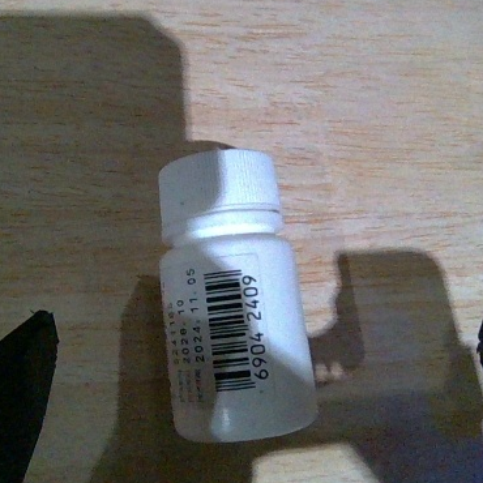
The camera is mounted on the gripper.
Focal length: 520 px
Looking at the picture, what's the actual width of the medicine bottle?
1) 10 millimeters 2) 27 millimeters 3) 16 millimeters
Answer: 2
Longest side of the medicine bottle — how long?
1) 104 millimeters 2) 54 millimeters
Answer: 2
